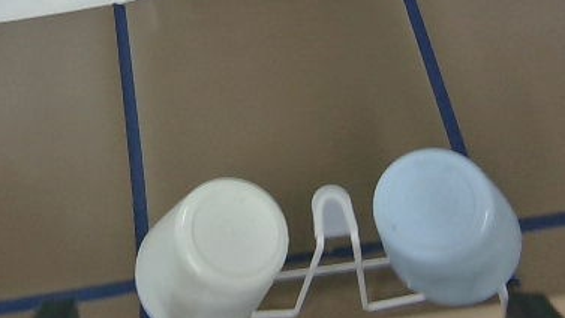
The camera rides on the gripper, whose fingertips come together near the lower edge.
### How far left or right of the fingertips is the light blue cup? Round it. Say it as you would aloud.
right by ten centimetres

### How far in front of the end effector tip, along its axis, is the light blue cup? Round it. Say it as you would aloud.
twenty-one centimetres

